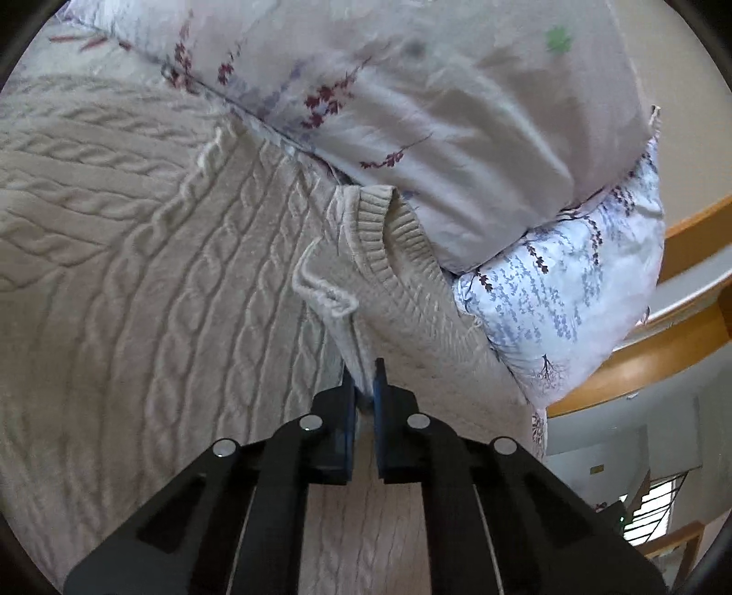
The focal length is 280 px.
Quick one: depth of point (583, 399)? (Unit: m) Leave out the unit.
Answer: 1.224
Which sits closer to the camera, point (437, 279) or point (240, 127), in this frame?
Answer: point (240, 127)
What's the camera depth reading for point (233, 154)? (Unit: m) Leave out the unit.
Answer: 0.122
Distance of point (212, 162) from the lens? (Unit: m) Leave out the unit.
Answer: 0.112
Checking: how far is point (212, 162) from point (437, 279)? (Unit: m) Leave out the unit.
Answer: 0.213
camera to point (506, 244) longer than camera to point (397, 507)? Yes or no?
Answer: Yes.
